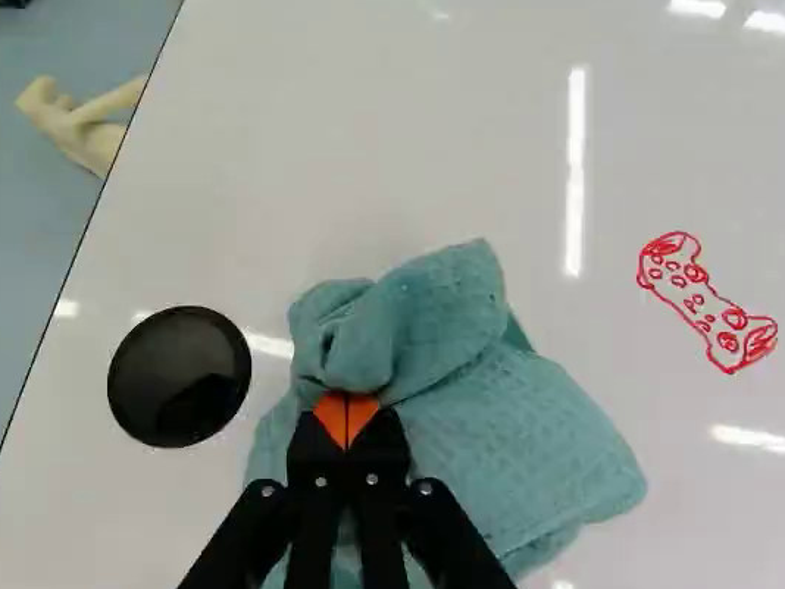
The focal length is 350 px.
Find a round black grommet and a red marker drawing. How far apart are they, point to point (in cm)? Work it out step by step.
Round black grommet: at (181, 378), depth ≈ 21.8 cm
Red marker drawing: at (710, 301), depth ≈ 22.6 cm
Offset across the image ≈ 34.8 cm
Depth offset = 22.6 - 21.8 = 0.8 cm
Distance = sqrt(offset across the image^2 + depth offset^2) = sqrt(34.8^2 + 0.8^2) = 34.8 cm
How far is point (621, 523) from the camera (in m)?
0.192
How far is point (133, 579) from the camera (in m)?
0.188
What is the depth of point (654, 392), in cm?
21.1
